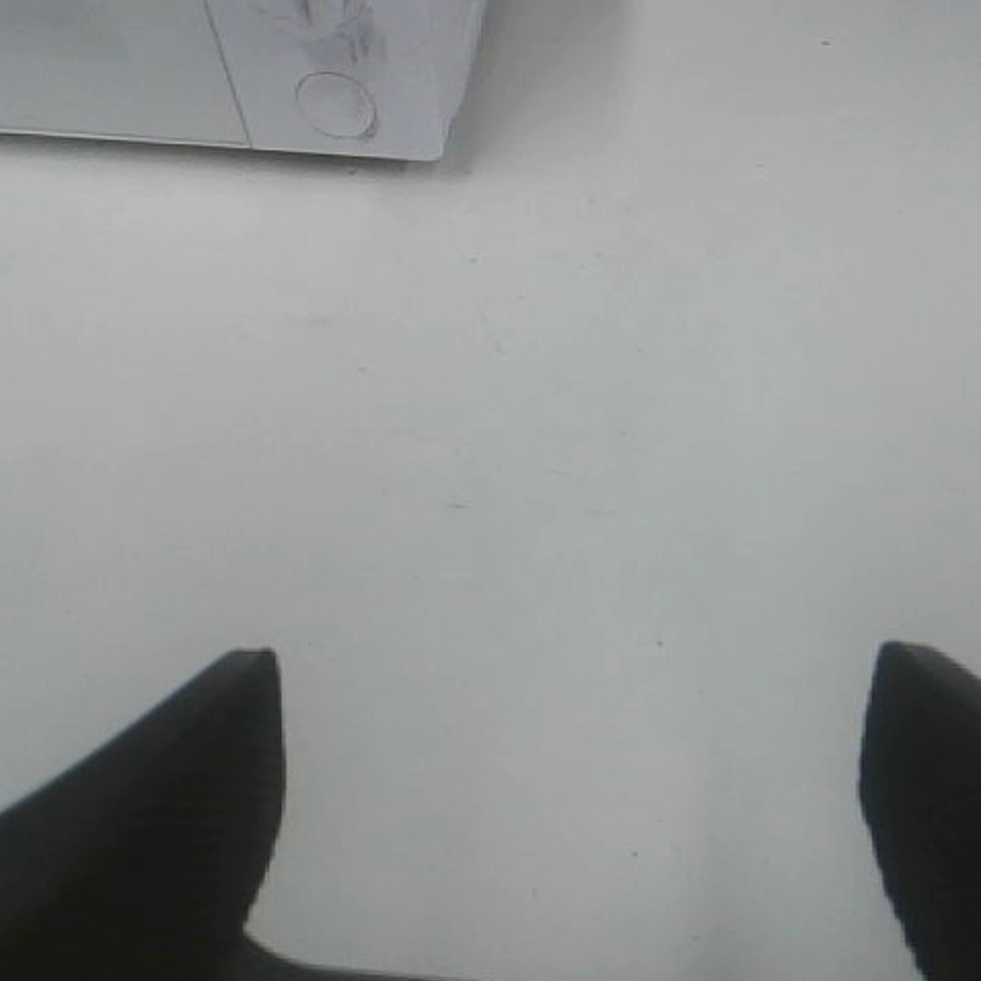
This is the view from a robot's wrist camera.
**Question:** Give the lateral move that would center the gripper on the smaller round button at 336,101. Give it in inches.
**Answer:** 3.8in to the left, roughly.

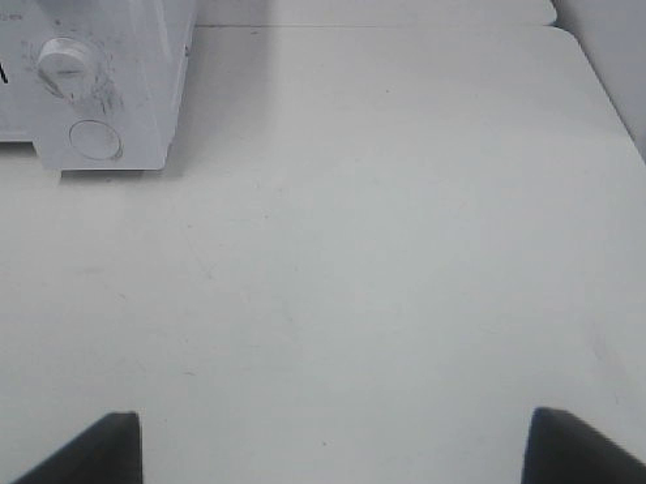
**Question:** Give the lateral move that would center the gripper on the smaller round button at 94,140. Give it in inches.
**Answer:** 6.6in to the left, roughly.

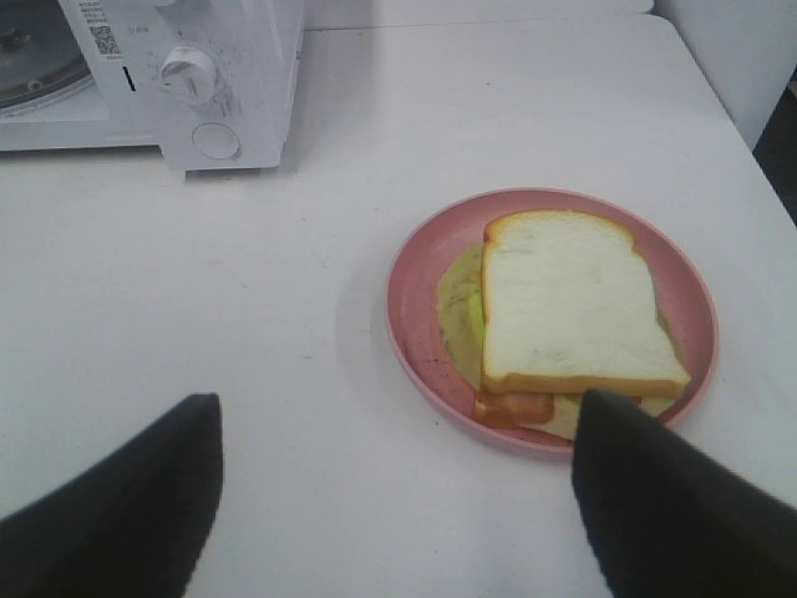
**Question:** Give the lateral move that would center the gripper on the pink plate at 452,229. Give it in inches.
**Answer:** 1.9in to the right, roughly.

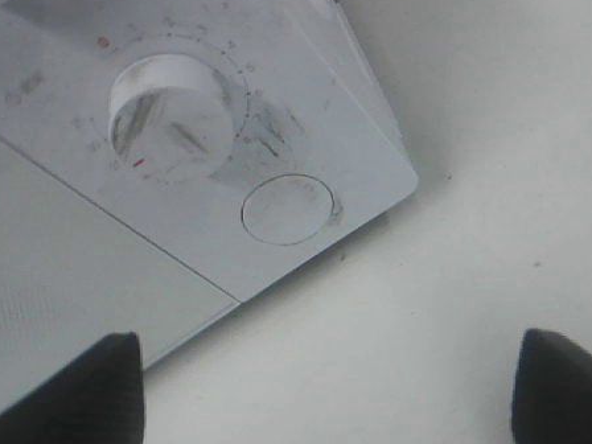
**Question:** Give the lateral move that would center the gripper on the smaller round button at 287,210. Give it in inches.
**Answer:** 0.5in to the left, roughly.

